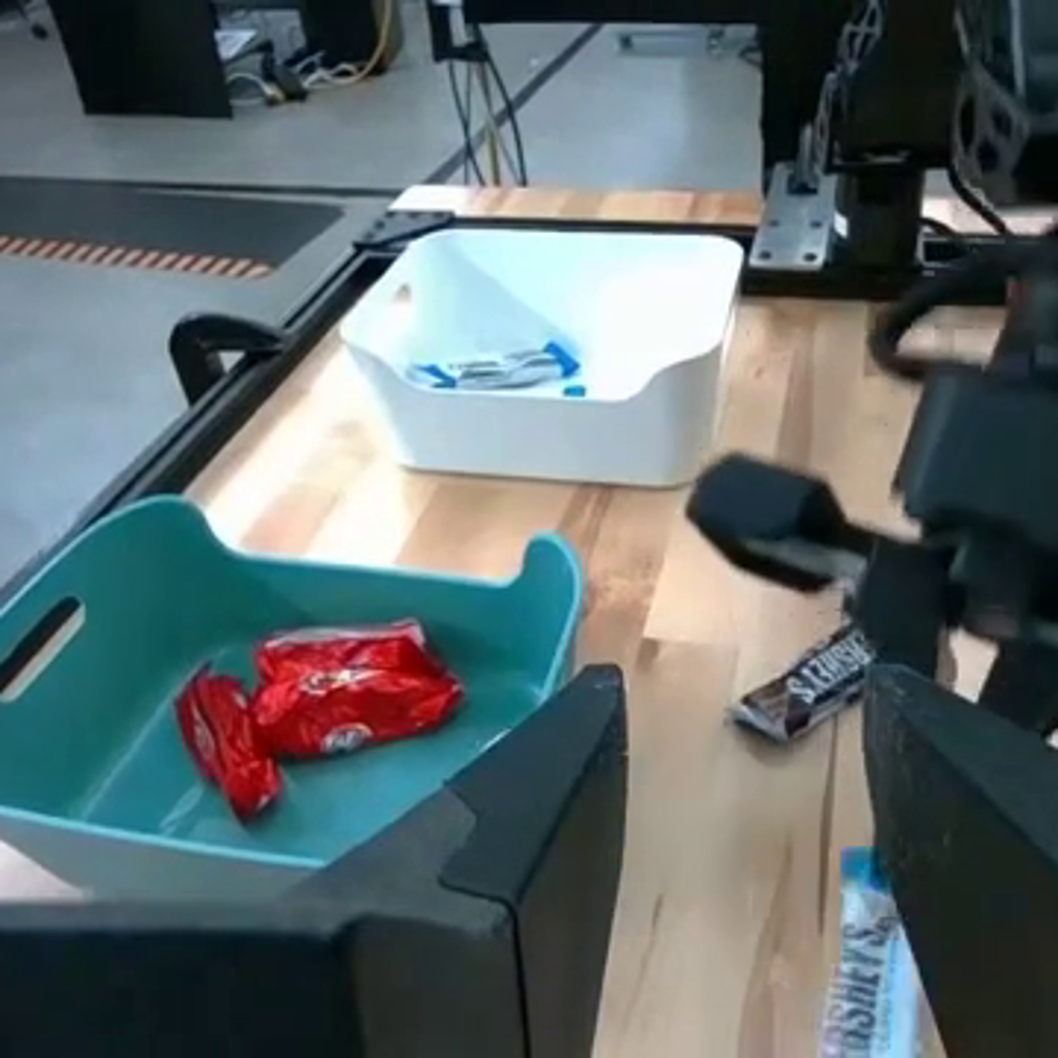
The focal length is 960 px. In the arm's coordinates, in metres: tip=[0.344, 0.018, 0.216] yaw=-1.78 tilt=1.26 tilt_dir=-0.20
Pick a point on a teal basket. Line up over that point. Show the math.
Teal basket: pixel (42, 750)
Spot straight below the gripper: below the image
Gap right in the image ≈ -0.244 m
Gap up in the image ≈ 0.151 m
Image right, in the arm's axes = (cos(yaw), sin(yaw)) = (cos(-1.78), sin(-1.78)) = (-0.208, -0.978)
Image up, in the arm's axes = (-sin(yaw), cos(yaw)) = (0.978, -0.208)
Move = gap right · image right + gap up · image up = -0.244 · (-0.208, -0.978) + 0.151 · (0.978, -0.208) = (0.198, 0.207) m
Goal = tip + move = (0.344, 0.018) + (0.198, 0.207) = (0.542, 0.225) m
Distance to move = √(0.198² + 0.207²) = 0.286 m
Lined up already (within 0.02 m)? 0.286 ≥ 0.02, so no
